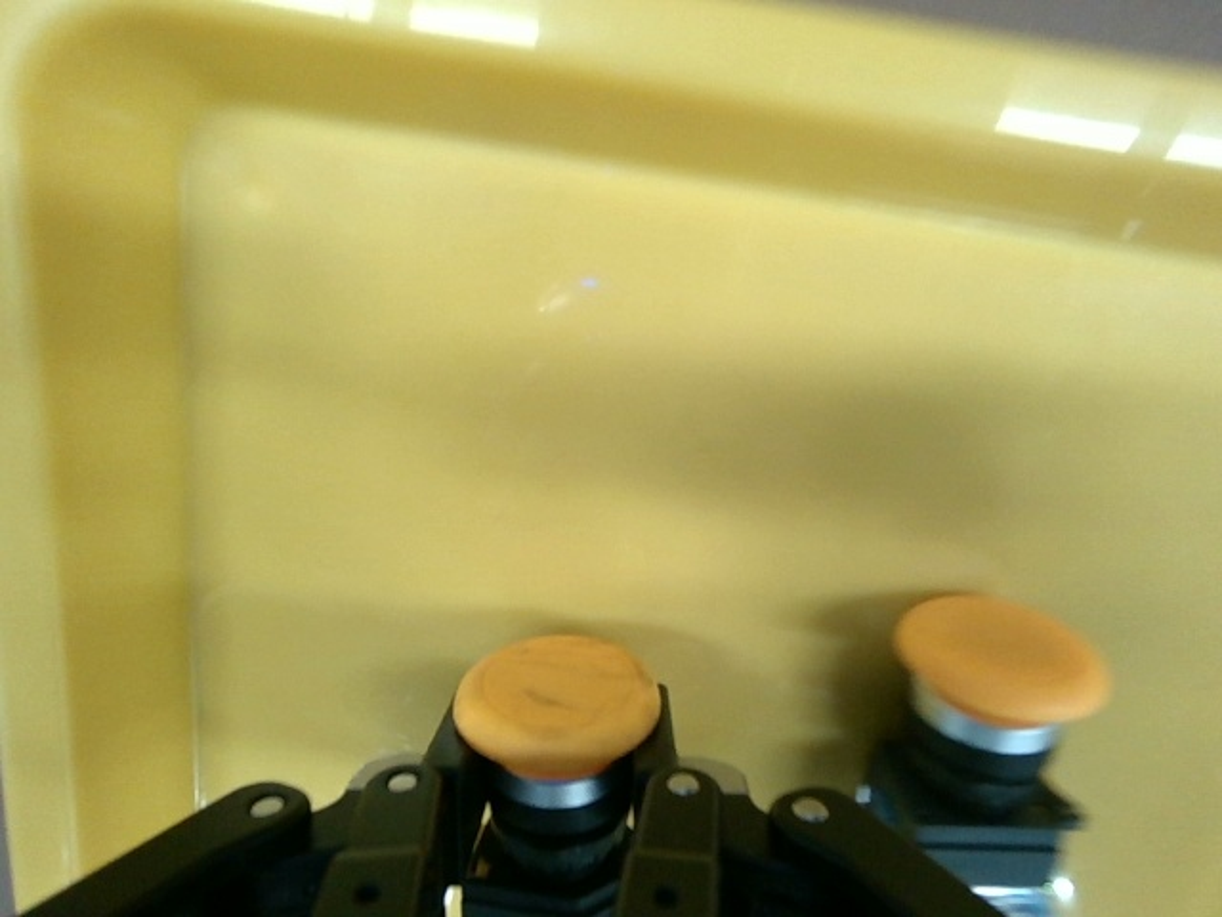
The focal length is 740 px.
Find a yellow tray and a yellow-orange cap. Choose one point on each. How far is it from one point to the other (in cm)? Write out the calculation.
Yellow tray: pixel (707, 335), depth: about 15.1 cm
Yellow-orange cap: pixel (554, 707), depth: about 13.5 cm
Offset in the image plane: about 7.7 cm
Depth offset = 15.1 - 13.5 = 1.6 cm
Straight-line distance = sqrt(offset in the image plane^2 + depth offset^2) = sqrt(7.7^2 + 1.6^2) = 7.9 cm
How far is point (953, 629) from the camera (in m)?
0.160
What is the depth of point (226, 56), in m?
0.122
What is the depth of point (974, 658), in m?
0.152
